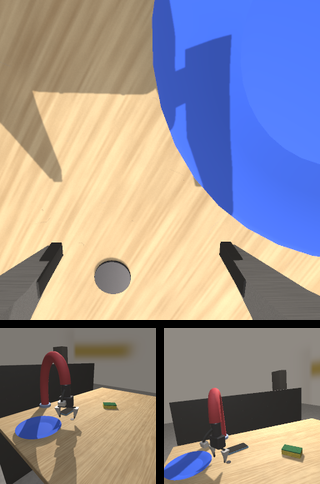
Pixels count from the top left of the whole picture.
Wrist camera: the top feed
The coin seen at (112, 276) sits 143 mm from the camera.
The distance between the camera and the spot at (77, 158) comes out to 130 mm.
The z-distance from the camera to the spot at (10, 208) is 133 mm.
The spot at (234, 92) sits 123 mm from the camera.
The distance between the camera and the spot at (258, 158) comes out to 128 mm.
